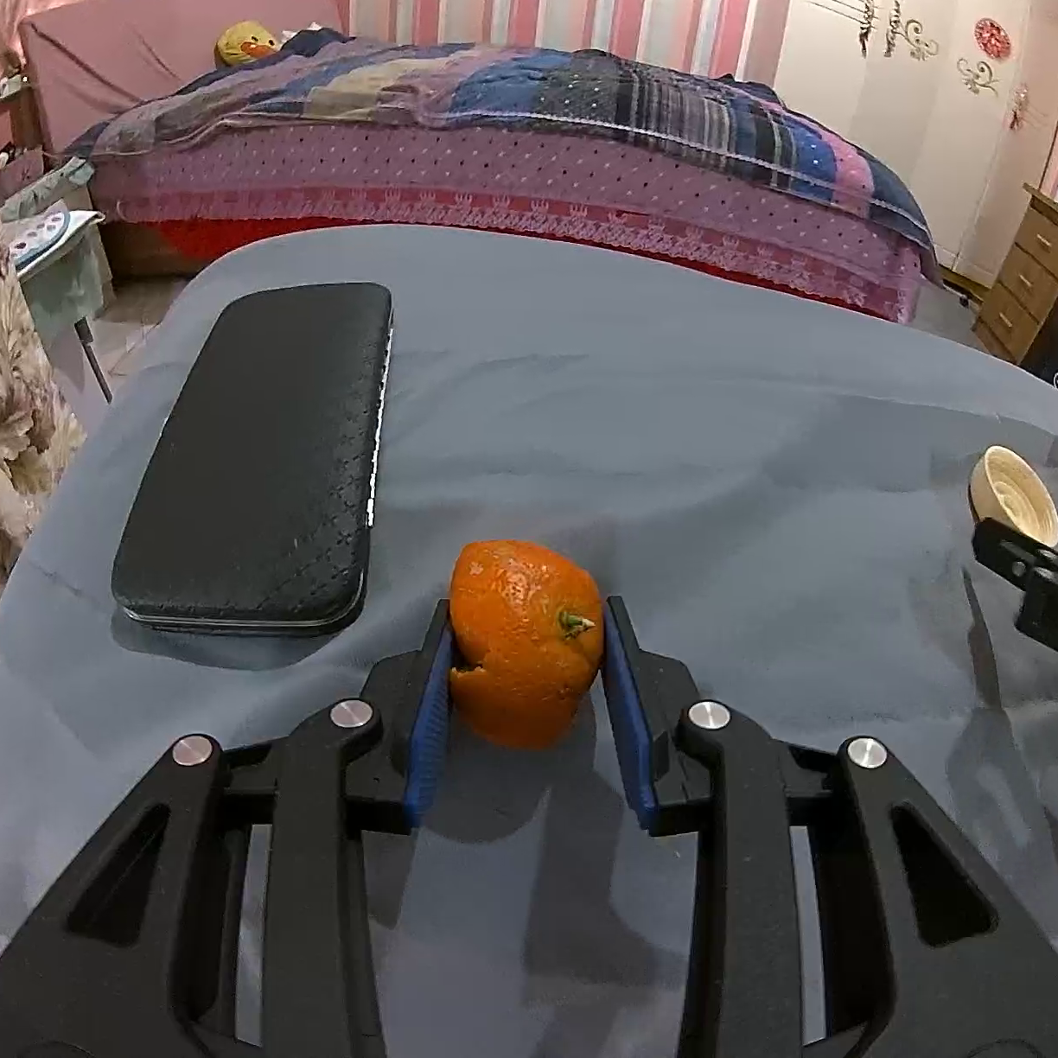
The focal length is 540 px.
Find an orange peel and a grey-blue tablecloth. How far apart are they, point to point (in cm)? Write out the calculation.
Orange peel: at (525, 644), depth ≈ 9.6 cm
Grey-blue tablecloth: at (702, 419), depth ≈ 18.9 cm
Difference in the image plane ≈ 8.4 cm
Depth difference = 18.9 - 9.6 = 9.3 cm
Total distance = √(difference in the image plane² + depth difference²) = √(8.4² + 9.3²) = 12.5 cm
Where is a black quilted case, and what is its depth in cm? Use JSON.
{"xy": [261, 462], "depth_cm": 14.9}
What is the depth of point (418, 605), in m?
0.131
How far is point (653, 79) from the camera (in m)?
0.919
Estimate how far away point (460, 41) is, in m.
2.070
